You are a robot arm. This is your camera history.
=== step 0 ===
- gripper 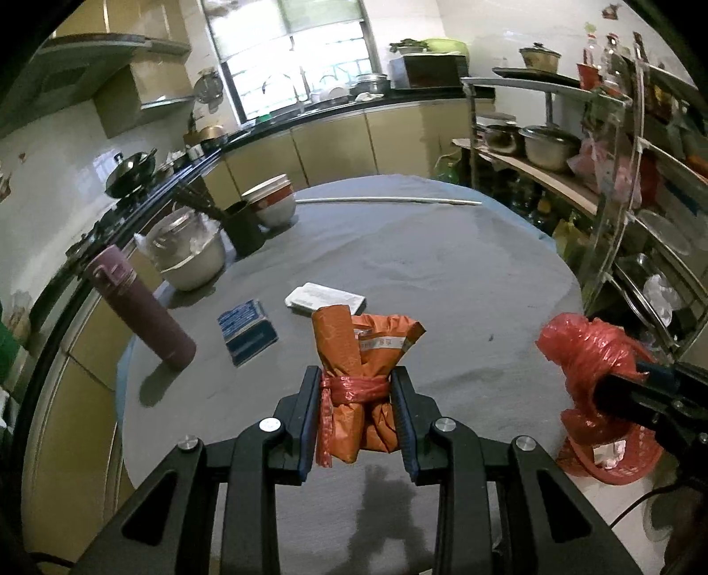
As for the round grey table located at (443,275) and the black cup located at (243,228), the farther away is the black cup.
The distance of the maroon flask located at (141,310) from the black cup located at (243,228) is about 29.0 centimeters.
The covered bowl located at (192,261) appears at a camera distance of 45.1 centimeters.
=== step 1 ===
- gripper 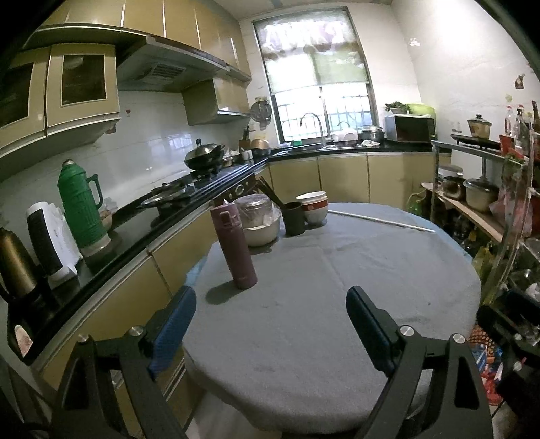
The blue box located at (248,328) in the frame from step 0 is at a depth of 33.3 centimeters.
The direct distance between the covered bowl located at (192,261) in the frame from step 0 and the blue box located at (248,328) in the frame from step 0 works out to 23.1 centimeters.
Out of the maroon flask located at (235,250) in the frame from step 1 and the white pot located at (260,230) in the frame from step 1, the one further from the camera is the white pot.
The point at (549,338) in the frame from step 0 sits 12.7 centimeters from the camera.
